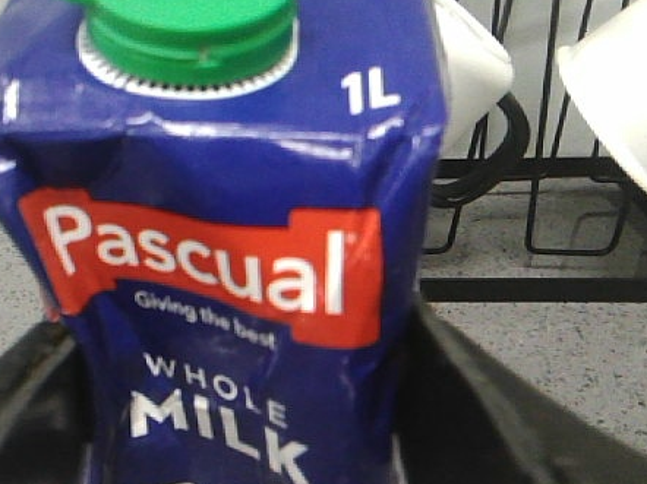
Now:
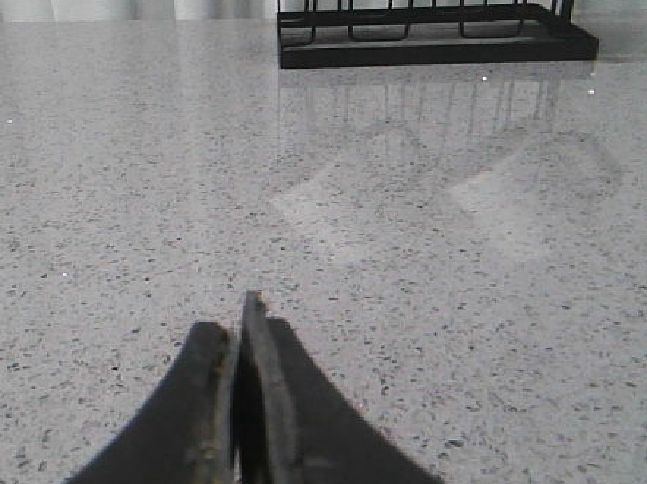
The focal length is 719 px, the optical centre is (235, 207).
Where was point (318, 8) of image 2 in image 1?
hidden
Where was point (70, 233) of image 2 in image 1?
out of view
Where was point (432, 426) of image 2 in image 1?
out of view
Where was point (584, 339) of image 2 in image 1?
out of view
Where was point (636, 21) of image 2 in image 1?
out of view
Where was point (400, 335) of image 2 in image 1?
out of view
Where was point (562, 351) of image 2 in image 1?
out of view
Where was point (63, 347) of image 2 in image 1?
out of view
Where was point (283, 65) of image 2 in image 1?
hidden
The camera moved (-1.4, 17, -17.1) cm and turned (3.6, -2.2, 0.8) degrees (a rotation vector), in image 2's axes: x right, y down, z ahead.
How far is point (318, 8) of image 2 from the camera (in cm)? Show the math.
Same point in image 1: hidden, so can't triangulate
Depth by eye: about 64.6 cm
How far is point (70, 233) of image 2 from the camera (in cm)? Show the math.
Same point in image 1: out of view, so can't triangulate
Depth by eye: about 31.7 cm
